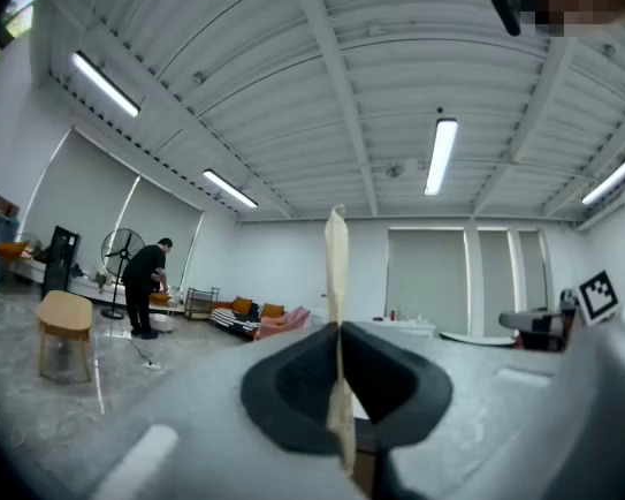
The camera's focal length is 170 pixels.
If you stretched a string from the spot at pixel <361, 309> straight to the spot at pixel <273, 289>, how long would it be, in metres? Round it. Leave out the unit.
1.95
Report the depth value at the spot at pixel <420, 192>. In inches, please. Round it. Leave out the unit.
98
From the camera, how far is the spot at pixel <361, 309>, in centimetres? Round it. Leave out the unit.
299
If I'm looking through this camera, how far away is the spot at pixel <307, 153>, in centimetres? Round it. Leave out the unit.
217
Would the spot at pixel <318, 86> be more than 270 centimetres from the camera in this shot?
No
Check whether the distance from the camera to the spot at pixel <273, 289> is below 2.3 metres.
No
